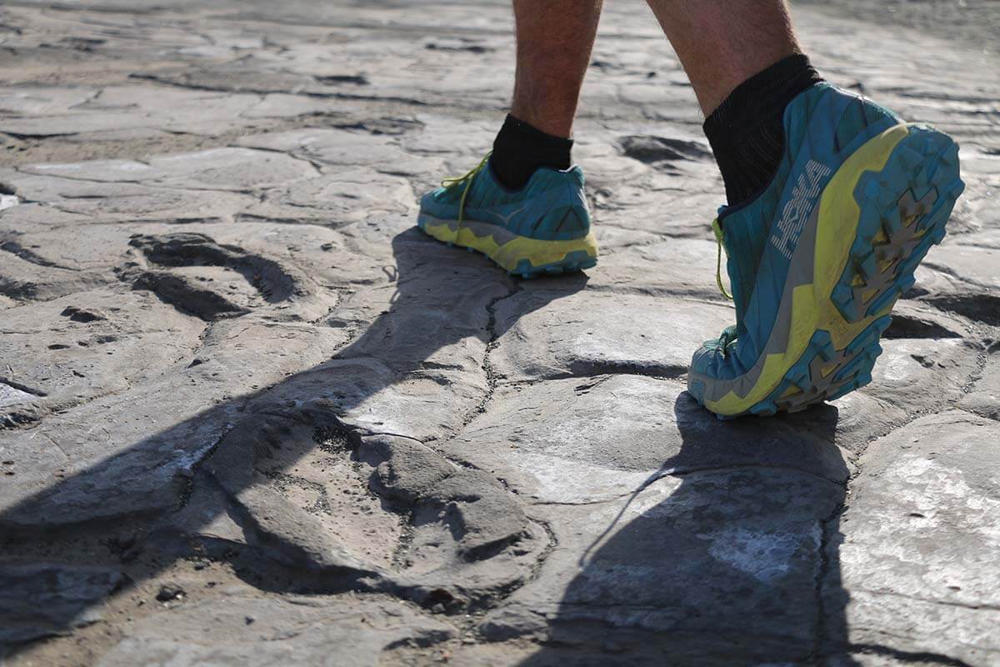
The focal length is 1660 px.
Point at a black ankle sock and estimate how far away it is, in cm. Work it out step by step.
Pixel: (756, 126)
Endpoints: (726, 198), (790, 56)
Size in the image = sqrt((790 - 726)^2 + (198 - 56)^2) = 156 px
Actual size ≈ 12.5 cm
Distance = focal length * actual size / size in the image = 1660 * 12.5 / 156 = 133.0 cm
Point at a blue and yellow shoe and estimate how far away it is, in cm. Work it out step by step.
Pixel: (823, 254)
Endpoints: (742, 413), (895, 116)
Size in the image = sqrt((895 - 742)^2 + (413 - 116)^2) = 334 px
Actual size ≈ 25.7 cm
Distance = focal length * actual size / size in the image = 1660 * 25.7 / 334 = 127.7 cm
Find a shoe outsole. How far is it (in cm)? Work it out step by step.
Pixel: (875, 267)
Endpoints: (797, 411), (945, 135)
Size in the image = sqrt((945 - 797)^2 + (411 - 135)^2) = 313 px
Actual size ≈ 23.5 cm
Distance = focal length * actual size / size in the image = 1660 * 23.5 / 313 = 124.6 cm
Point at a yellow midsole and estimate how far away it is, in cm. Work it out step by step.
Pixel: (823, 273)
Endpoints: (741, 413), (897, 125)
Size in the image = sqrt((897 - 741)^2 + (413 - 125)^2) = 328 px
Actual size ≈ 24.8 cm
Distance = focal length * actual size / size in the image = 1660 * 24.8 / 328 = 125.5 cm
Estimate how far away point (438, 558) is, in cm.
120.3
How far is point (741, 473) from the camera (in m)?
1.304
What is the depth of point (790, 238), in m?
1.296
